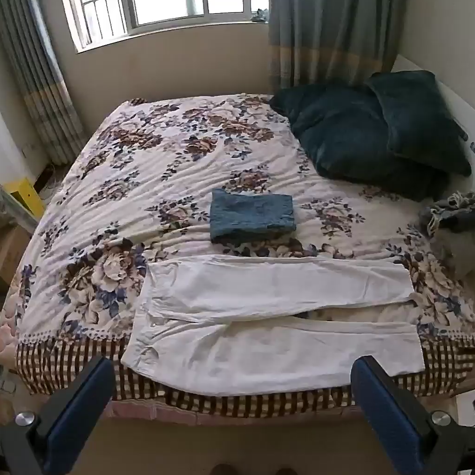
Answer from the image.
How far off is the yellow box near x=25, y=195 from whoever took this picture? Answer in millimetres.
1529 millimetres
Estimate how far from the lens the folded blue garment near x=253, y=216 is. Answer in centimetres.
93.9 centimetres
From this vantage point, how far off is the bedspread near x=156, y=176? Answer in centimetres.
114.2 centimetres
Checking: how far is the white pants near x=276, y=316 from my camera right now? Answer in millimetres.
781 millimetres
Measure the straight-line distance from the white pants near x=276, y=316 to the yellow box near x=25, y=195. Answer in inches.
71.4 inches
